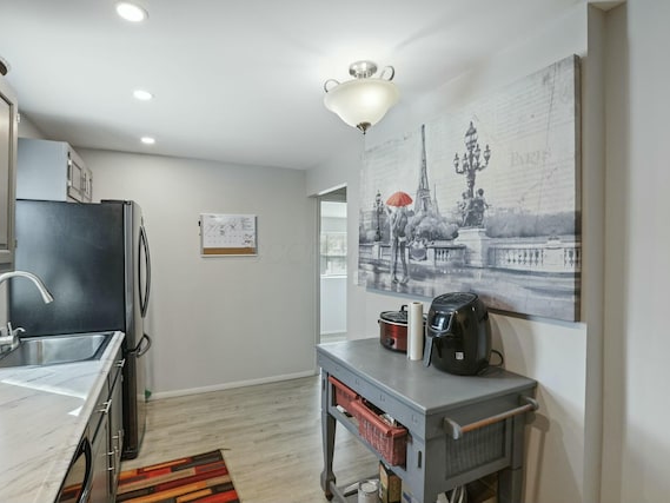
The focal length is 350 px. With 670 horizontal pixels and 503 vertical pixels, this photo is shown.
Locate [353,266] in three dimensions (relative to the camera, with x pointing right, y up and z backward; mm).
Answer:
(155, -131, -2993)

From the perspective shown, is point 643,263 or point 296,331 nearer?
point 643,263

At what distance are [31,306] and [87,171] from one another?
4.15 feet

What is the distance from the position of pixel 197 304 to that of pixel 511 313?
2.90 meters

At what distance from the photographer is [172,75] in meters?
1.81

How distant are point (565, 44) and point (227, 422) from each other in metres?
3.28

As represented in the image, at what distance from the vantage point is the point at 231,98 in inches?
82.6

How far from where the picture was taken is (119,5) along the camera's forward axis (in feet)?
4.16

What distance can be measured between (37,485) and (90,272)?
5.62ft

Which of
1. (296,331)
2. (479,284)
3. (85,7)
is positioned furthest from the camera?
(296,331)

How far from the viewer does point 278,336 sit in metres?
3.89

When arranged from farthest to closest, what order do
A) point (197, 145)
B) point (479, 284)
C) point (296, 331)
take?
point (296, 331) > point (197, 145) > point (479, 284)

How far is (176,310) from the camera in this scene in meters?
3.39

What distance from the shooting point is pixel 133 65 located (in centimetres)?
169

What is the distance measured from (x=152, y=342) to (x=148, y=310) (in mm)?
323

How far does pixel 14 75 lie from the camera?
1.75 m

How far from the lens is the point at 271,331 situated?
3.85 m

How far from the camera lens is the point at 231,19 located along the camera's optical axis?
1382 mm

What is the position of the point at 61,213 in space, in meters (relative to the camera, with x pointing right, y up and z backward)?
(-1.77, 0.24, -2.17)

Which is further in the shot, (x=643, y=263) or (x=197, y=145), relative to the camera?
(x=197, y=145)

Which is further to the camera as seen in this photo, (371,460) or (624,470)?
(371,460)

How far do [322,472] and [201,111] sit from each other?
2474 millimetres

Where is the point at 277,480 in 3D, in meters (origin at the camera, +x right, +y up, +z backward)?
(-0.37, -1.44, -2.18)
